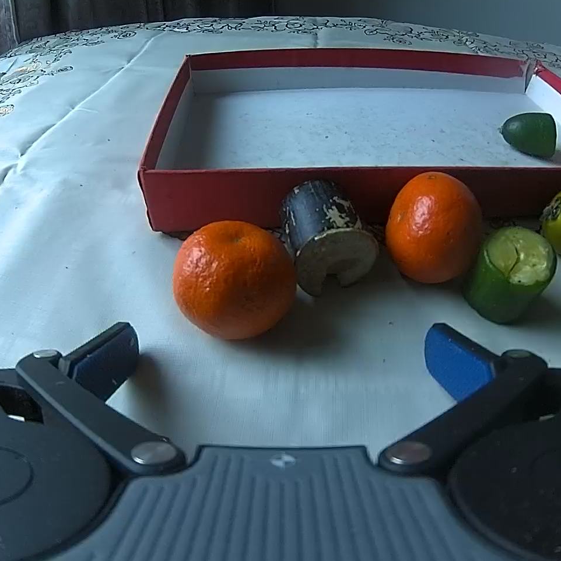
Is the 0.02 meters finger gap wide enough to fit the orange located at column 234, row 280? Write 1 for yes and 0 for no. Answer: 0
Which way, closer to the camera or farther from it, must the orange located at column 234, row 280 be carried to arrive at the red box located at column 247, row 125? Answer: Farther
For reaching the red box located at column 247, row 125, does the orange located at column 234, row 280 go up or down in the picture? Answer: Up
